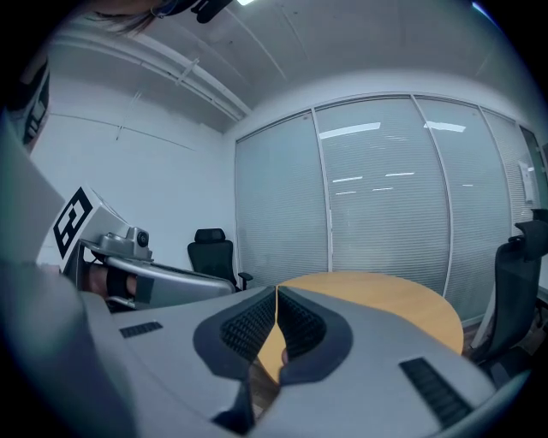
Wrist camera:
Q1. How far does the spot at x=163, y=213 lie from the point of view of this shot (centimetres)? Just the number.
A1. 107.4

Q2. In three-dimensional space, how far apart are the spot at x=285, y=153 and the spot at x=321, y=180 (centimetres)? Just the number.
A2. 48.0

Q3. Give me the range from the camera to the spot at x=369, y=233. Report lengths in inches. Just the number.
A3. 35.8

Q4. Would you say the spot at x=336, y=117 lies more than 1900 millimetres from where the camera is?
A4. no

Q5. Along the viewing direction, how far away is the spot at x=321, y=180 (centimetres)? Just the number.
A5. 108.8

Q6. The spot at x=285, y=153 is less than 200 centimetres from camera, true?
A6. yes

